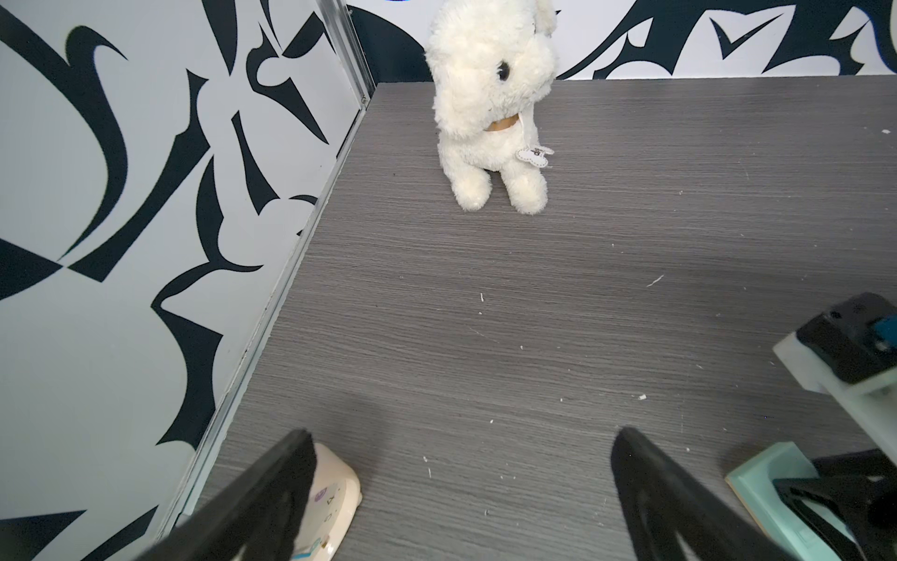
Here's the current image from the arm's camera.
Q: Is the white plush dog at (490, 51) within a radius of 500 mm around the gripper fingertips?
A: yes
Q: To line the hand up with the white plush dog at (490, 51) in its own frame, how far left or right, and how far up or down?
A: right by 27 mm / up by 120 mm
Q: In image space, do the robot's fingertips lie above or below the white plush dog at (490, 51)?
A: below
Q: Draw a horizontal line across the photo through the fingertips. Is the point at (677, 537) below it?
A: yes
